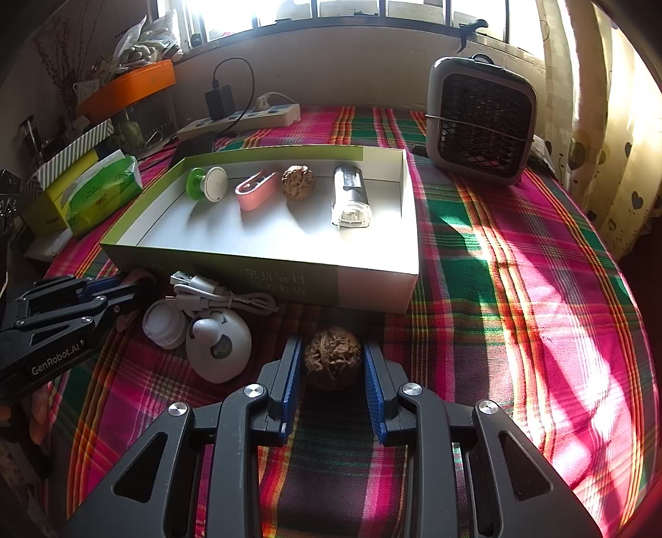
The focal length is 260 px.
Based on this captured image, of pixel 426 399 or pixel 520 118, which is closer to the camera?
pixel 426 399

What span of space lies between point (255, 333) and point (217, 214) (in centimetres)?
13.0

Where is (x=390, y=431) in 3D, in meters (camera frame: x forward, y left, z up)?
(0.064, -0.018, -0.046)

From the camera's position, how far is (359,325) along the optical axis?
0.449 ft

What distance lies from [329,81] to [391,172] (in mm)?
395

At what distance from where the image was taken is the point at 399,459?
91 millimetres

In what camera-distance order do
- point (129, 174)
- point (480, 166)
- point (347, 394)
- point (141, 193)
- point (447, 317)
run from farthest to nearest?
point (141, 193) > point (129, 174) > point (480, 166) > point (447, 317) > point (347, 394)

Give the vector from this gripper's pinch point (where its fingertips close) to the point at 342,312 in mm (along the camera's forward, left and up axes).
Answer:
(13, -6, 17)

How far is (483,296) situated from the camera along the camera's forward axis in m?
0.142

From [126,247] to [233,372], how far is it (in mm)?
127

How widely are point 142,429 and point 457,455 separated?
16.9 centimetres

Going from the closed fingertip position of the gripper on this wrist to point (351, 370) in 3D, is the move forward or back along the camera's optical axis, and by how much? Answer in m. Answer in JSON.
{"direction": "back", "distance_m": 0.021}

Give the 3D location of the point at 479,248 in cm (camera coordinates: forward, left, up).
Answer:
(16.8, -11.3, 2.2)

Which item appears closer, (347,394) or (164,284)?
(347,394)

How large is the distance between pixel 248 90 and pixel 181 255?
21.30 inches

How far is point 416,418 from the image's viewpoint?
0.066 m

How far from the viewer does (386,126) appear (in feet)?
1.165

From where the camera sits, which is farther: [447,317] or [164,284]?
[164,284]

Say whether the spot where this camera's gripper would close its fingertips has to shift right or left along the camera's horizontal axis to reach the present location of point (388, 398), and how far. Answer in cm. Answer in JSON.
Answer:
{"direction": "right", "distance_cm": 1.8}

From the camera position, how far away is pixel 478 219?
0.191 metres

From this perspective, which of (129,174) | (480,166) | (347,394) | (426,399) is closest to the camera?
(426,399)

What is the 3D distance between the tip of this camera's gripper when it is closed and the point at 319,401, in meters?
0.029

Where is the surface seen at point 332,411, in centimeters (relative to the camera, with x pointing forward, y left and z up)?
(11.0, -0.2, -6.3)

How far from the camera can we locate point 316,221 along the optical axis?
0.635ft

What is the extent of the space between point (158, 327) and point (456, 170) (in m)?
0.299

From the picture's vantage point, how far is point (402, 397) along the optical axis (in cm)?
7.4

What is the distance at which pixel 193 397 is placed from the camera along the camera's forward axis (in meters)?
0.113
